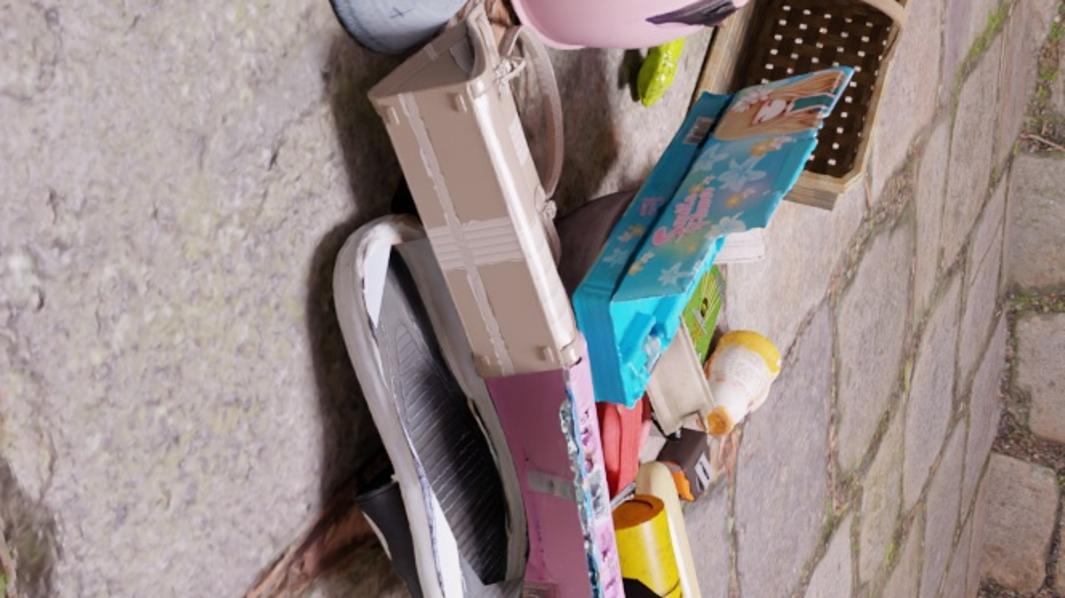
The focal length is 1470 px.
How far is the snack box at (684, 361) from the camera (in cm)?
122.5
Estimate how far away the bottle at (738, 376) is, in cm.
132.2
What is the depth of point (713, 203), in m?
0.89
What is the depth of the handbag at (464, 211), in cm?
83.9
